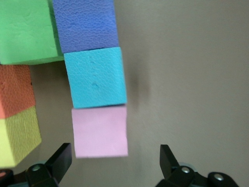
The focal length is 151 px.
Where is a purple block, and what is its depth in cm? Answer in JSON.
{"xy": [84, 24], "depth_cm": 14.7}
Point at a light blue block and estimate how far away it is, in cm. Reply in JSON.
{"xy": [96, 76], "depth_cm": 15.6}
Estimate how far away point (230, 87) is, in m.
0.219
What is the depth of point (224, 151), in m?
0.239
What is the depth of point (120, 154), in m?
0.164
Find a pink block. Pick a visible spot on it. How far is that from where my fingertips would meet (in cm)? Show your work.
Where the fingertips would meet: at (116, 152), depth ~ 16.4 cm
Pink block: at (99, 132), depth ~ 16.1 cm
Ahead = object depth - fingertip depth = 16.1 - 16.4 = -0.3 cm
Right of the fingertips ~ -1.7 cm
Down from the fingertips ~ -2.3 cm
Straight-line distance = sqrt(ahead**2 + right**2 + down**2) = sqrt((-0.3)**2 + (-1.7)**2 + (-2.3)**2) = 2.9 cm
